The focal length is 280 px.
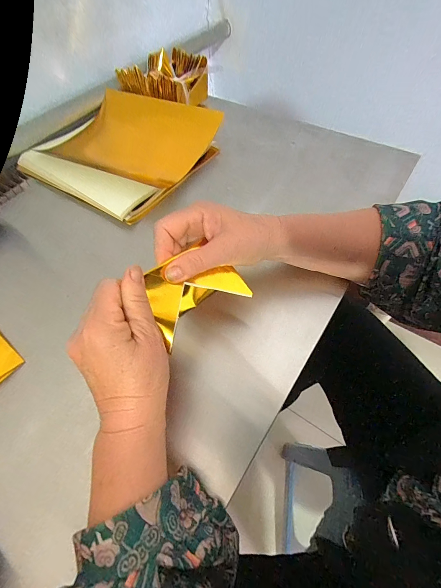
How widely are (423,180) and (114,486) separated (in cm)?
86.3

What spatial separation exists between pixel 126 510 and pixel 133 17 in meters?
0.799

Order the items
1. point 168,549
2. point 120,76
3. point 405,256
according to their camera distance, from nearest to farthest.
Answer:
point 168,549 → point 405,256 → point 120,76

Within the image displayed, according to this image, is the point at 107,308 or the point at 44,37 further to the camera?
the point at 44,37

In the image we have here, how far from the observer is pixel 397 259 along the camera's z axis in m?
0.294

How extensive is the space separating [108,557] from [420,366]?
19.21 inches

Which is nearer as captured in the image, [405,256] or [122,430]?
[122,430]

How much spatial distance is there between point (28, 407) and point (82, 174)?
31.6cm

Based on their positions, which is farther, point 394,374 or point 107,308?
point 394,374

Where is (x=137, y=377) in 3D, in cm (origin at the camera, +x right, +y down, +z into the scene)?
(-6.0, 6.0, 20.2)

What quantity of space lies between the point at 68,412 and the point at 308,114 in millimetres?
919

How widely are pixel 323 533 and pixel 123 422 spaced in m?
0.394

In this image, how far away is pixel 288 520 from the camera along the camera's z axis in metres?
0.785

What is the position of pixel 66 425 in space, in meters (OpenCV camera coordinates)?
(-0.147, 0.126, 0.267)

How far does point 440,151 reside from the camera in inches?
23.68

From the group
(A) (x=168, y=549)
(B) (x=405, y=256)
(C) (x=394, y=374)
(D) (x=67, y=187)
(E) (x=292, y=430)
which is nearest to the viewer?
(A) (x=168, y=549)

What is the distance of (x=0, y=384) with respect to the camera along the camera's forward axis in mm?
283

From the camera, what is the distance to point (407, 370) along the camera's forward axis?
0.462 metres

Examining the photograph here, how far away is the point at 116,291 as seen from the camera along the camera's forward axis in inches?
8.67

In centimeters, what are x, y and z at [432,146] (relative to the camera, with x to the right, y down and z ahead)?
(45.1, -31.5, 59.6)

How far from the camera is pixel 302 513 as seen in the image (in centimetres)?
79.9

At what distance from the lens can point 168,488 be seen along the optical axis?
0.190 metres

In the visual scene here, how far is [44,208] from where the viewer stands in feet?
1.449
